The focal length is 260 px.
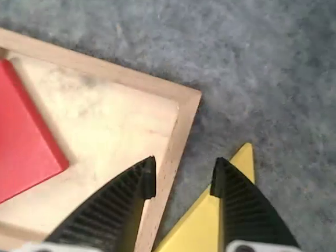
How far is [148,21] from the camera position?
0.493 feet

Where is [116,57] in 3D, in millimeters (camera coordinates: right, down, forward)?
(-30, -40, 153)

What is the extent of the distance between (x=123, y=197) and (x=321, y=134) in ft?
0.418

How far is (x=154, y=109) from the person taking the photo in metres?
0.153

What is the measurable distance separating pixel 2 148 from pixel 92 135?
4.9cm

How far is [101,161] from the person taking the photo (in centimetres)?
15.8

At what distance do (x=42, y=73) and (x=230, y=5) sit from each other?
11.4cm

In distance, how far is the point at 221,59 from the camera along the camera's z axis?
0.152 metres

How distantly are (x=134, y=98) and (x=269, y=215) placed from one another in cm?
9.5

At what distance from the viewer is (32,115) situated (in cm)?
14.9

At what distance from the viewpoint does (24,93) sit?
0.150 meters

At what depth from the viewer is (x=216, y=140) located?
159 mm

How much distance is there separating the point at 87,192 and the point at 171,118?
67mm

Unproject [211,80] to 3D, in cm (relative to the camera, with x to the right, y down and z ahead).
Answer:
(2.6, -2.7, 15.4)

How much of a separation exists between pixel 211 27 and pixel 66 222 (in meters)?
0.123

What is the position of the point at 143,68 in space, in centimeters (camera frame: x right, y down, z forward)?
(-1.4, -3.3, 15.3)

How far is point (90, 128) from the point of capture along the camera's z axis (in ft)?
0.509

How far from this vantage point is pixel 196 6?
0.490ft
